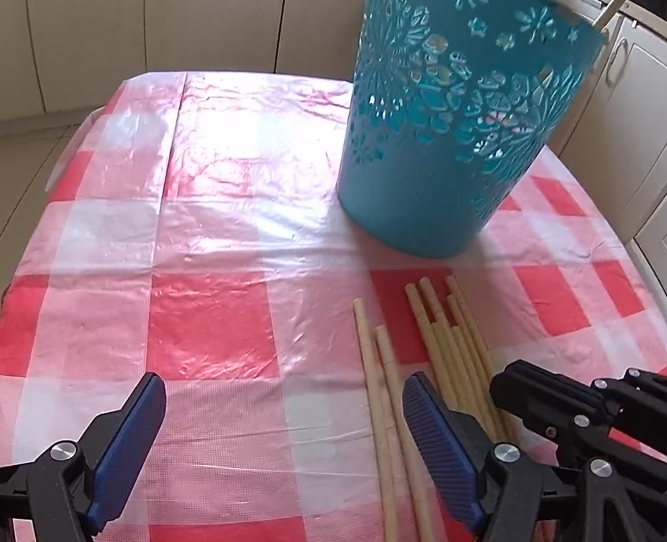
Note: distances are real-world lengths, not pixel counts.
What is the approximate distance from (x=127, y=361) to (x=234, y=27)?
993 millimetres

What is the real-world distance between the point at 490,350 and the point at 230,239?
15.4 cm

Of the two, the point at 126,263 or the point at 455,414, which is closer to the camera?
the point at 455,414

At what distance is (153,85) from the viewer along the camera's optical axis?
0.29 metres

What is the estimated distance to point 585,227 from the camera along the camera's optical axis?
305 mm

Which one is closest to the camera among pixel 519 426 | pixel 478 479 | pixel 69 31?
pixel 478 479

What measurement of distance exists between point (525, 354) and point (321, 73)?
100.6cm

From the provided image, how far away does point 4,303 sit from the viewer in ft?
0.41

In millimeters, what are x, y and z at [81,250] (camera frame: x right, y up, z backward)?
(-131, 12, -159)

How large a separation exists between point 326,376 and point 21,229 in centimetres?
90.0

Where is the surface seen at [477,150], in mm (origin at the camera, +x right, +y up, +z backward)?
(68, 55, -154)

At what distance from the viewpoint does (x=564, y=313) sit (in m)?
0.22

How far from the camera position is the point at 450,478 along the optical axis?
0.08 meters

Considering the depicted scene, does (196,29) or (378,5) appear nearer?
(378,5)

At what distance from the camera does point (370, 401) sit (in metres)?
0.15

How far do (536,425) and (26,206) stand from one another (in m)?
1.06

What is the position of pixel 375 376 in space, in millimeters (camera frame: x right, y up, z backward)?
(19, -47, -159)

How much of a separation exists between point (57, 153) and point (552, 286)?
120.2cm

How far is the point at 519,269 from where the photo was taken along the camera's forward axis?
0.24 meters

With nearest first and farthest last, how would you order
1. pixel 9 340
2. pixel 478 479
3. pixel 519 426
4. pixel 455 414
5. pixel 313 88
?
pixel 478 479
pixel 455 414
pixel 9 340
pixel 519 426
pixel 313 88

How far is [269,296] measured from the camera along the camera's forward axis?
17.3cm

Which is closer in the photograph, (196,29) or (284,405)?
(284,405)

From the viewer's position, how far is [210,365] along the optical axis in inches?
5.61
